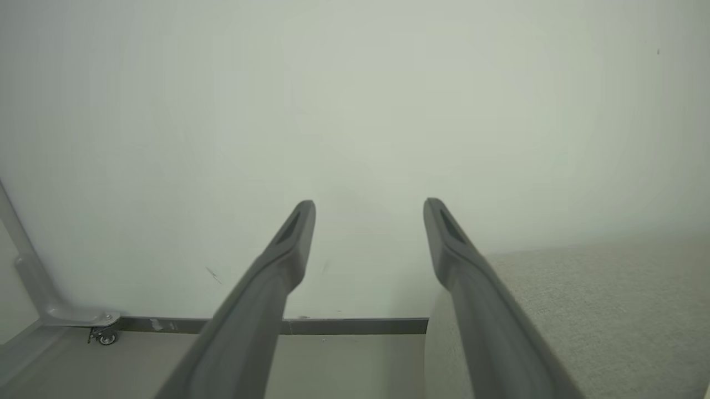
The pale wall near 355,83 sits 47.0 centimetres from the camera.
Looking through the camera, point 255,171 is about 55.0 centimetres away.
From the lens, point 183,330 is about 74.0 centimetres away.
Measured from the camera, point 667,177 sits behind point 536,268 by 16.1 centimetres.
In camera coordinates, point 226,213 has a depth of 59.4 centimetres.
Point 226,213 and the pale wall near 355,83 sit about 37.8 centimetres from each other.
